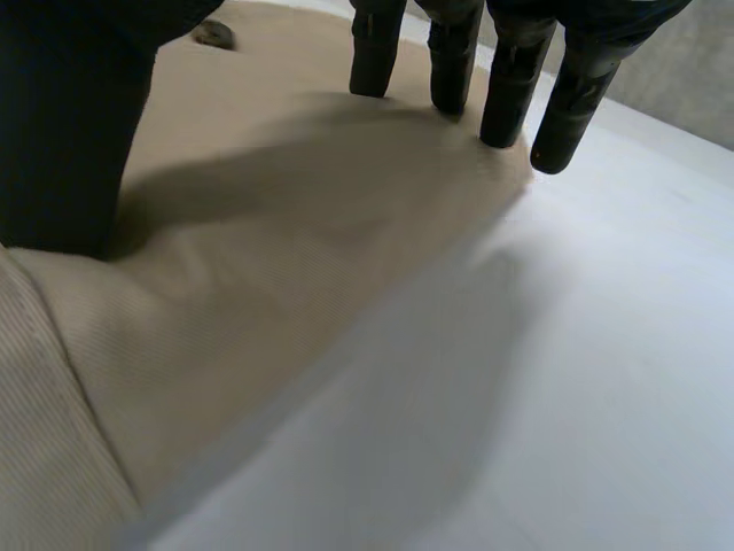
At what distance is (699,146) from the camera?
46.4 centimetres

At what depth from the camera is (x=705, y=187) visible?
0.382m

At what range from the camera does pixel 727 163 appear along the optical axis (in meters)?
0.437

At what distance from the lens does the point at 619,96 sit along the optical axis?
20.96 inches

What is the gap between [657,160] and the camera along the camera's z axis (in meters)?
0.414

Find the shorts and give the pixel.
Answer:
(287, 230)

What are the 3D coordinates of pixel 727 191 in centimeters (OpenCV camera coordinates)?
(31.1, -6.9, 38.2)

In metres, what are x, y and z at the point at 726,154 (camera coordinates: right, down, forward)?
(0.373, -0.120, 0.459)

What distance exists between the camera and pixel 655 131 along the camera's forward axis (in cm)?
47.4

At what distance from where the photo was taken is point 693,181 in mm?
386

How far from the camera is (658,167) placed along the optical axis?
402mm
